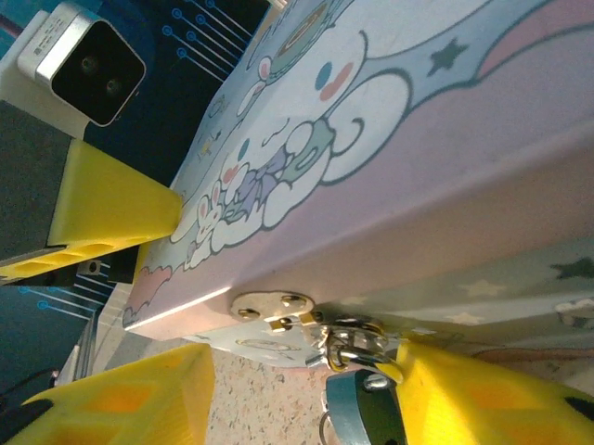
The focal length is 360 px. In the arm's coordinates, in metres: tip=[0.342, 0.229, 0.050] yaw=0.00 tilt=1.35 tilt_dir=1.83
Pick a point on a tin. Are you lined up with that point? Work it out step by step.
Tin: pixel (390, 121)
Where the gripper would land if lowered vertically: (303, 361)
Offset right in the image ~ 0.057 m
Offset up in the image ~ 0.001 m
Image right, in the arm's axes = (cos(yaw), sin(yaw)) = (cos(0.00), sin(0.00)) = (1.000, 0.000)
Image up, in the arm's axes = (-sin(yaw), cos(yaw)) = (0.000, 1.000)
Move = offset right * image right + offset up * image up = 0.057 * (1.000, 0.000) + 0.001 * (0.000, 1.000) = (0.057, 0.001) m
New position = tip + move = (0.342, 0.229) + (0.057, 0.001) = (0.399, 0.230) m
Length of the move = sqrt(0.057**2 + 0.001**2) = 0.057 m
Lined up (within 0.02 m)? 0.057 >= 0.02, so no
